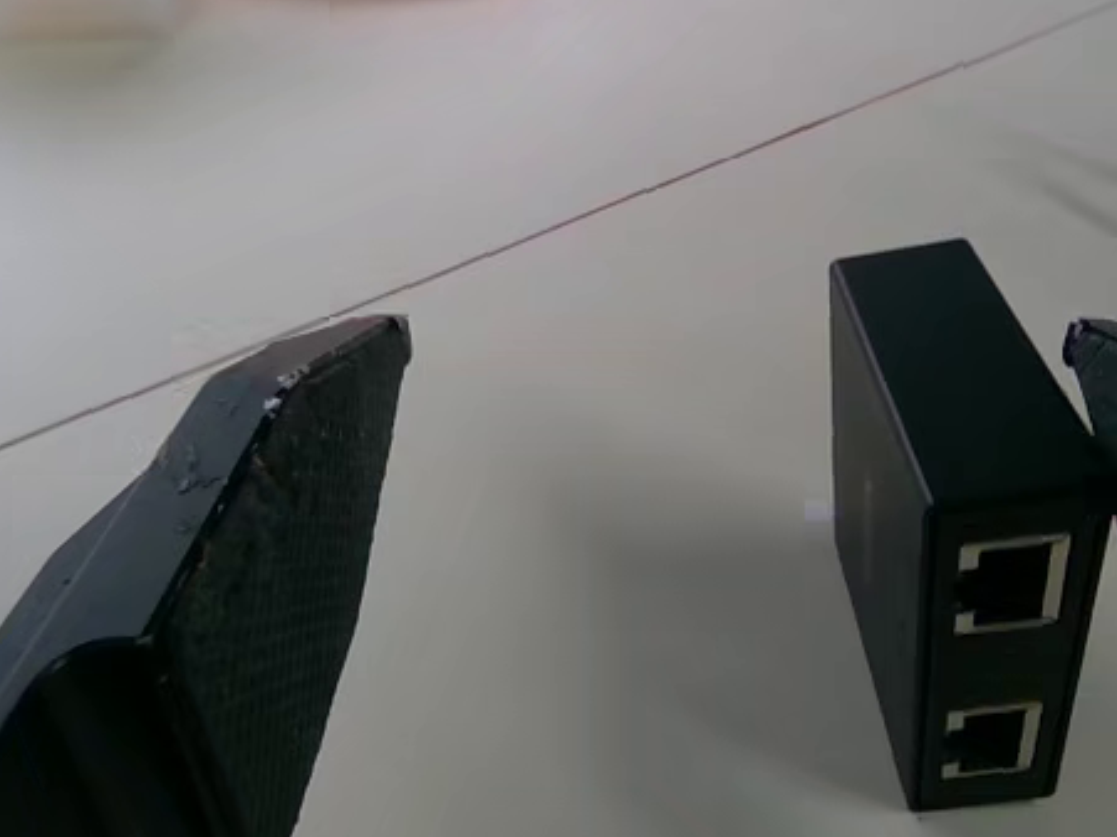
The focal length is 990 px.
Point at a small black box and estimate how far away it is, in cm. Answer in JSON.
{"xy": [947, 513], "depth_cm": 9.6}
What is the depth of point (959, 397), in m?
0.110
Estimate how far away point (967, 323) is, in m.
0.121
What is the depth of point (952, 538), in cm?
9.8
